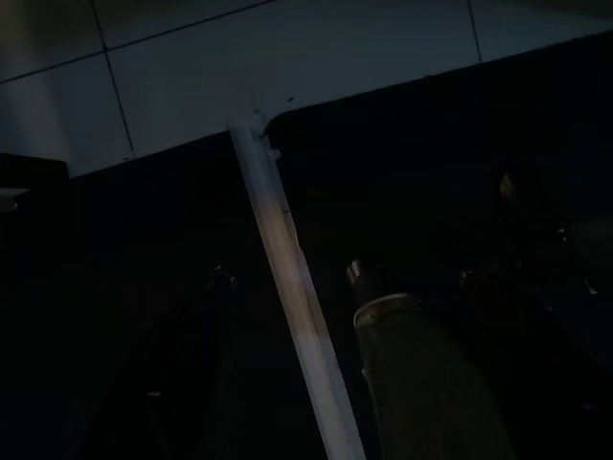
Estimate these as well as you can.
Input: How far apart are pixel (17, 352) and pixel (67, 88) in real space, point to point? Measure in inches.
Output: Pixel (17, 352) and pixel (67, 88) sit about 18.6 in from each other.
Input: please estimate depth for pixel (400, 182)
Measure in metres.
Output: In camera coordinates, pixel (400, 182) has a depth of 0.603 m.
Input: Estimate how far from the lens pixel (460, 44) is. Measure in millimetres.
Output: The distance from the camera to pixel (460, 44) is 585 mm.
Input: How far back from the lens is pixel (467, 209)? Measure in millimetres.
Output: Relative to the camera, pixel (467, 209) sits at a depth of 599 mm.
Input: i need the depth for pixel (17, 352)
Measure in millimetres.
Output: From the viewpoint of this photo, pixel (17, 352) is 682 mm away.
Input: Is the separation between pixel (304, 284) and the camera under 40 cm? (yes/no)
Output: no
